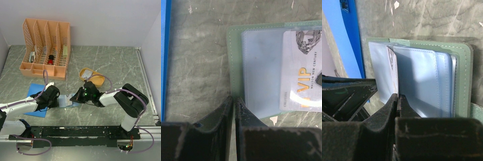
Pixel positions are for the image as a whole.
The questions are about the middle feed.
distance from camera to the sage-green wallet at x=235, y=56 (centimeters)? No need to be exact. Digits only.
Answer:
14
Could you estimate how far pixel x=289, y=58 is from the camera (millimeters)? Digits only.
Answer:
145
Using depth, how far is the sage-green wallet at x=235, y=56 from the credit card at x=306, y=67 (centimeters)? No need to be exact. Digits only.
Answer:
7
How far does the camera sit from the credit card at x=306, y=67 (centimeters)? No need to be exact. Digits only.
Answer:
15
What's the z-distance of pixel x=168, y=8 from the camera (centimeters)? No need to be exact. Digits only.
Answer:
11
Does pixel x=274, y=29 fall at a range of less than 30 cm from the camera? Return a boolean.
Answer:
true
